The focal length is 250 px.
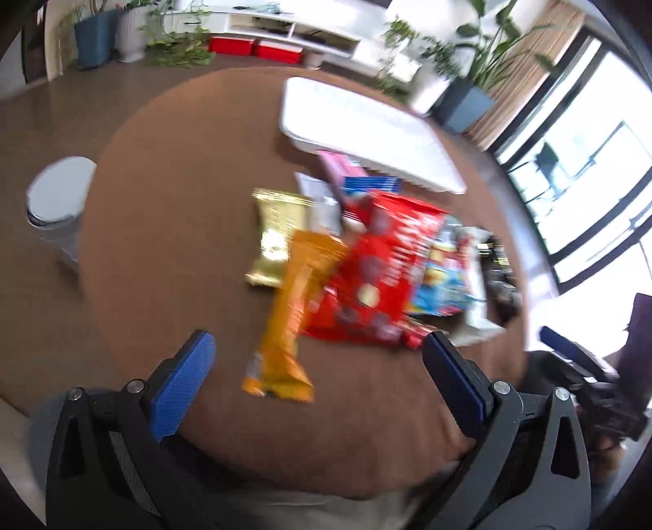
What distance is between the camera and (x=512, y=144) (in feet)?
7.37

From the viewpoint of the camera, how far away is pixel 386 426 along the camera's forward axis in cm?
19.5

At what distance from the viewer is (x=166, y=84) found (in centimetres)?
111.3

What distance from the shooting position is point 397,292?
0.643ft

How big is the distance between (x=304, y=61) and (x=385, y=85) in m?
0.74

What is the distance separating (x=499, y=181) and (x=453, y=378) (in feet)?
10.59

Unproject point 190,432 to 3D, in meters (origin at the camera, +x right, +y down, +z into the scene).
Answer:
(-0.099, 0.131, 0.145)

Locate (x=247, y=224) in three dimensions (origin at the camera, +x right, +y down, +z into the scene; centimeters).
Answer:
(-7.2, -4.0, 25.5)

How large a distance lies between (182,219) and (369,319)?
8.06 inches

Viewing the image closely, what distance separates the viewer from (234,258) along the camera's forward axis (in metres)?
0.23

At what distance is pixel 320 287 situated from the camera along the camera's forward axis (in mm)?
204

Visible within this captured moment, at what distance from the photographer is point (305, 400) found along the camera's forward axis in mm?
189

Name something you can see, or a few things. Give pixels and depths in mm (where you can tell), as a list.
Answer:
- gold packet (275, 237): 232 mm
- orange packet (291, 310): 186 mm
- grey lidded bin (57, 208)
- red bag (375, 277): 187 mm
- round brown table (171, 212): 230 mm

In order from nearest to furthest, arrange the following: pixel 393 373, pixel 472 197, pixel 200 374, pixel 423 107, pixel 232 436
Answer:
pixel 200 374, pixel 232 436, pixel 393 373, pixel 472 197, pixel 423 107

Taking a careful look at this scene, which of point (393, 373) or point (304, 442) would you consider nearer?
point (304, 442)

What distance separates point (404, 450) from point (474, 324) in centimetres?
16.1

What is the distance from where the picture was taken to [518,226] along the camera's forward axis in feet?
6.46

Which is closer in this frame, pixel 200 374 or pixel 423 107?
pixel 200 374
